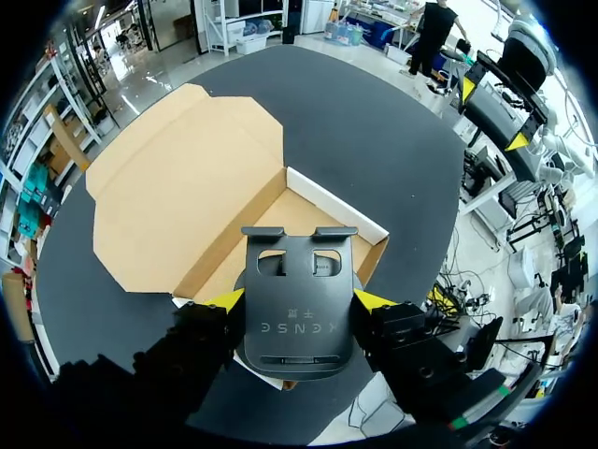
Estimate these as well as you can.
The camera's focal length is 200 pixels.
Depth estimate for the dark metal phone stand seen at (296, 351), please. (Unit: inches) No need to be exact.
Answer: 3 in
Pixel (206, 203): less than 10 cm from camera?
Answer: No
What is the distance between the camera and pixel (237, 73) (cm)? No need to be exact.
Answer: 38 cm
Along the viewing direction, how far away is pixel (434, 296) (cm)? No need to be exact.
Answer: 90 cm
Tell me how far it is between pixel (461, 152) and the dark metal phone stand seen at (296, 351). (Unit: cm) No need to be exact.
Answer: 54 cm
